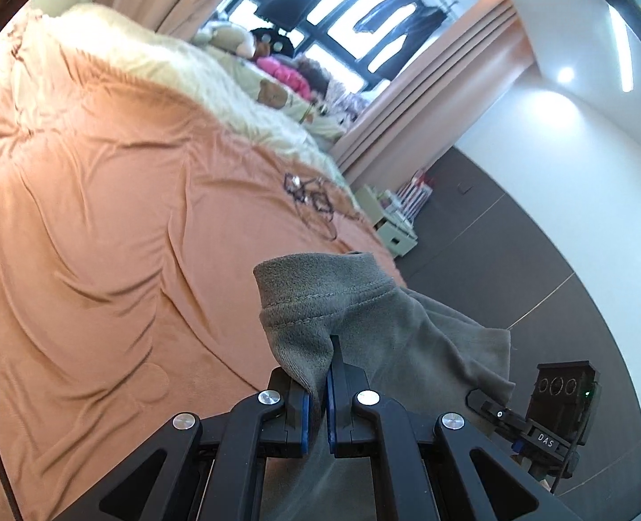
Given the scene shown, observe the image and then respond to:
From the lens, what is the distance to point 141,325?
288 millimetres

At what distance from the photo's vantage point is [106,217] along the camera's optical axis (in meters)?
0.343

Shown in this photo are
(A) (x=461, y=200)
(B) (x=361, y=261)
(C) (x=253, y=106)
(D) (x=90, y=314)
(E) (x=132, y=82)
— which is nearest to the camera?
(B) (x=361, y=261)

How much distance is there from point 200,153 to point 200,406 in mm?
637

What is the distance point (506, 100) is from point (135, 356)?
2.475m

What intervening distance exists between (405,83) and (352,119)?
47.4 cm

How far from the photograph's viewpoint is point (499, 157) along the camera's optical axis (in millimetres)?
1524

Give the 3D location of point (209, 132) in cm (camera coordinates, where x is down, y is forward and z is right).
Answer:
(-39.7, 73.4, -33.9)

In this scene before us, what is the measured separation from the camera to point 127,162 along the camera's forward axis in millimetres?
449

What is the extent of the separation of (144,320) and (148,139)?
0.491 m

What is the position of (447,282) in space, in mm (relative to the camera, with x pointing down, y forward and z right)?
(139, 1654, 828)

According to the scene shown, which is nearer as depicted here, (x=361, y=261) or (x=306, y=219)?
(x=361, y=261)

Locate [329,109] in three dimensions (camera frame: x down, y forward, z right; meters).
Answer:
(-0.943, 1.532, 0.062)

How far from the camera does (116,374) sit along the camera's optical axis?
22.1 centimetres

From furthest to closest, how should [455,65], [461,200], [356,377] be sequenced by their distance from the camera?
[461,200] → [455,65] → [356,377]

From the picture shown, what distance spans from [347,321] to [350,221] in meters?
0.947

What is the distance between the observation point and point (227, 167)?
2.302 feet

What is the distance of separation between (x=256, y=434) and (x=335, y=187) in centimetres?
107.2

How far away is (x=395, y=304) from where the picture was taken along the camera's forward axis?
142 mm

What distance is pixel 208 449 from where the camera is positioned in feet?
0.191

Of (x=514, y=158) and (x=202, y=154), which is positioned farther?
(x=514, y=158)

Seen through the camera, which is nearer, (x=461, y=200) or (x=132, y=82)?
(x=132, y=82)

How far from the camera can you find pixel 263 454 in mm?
62
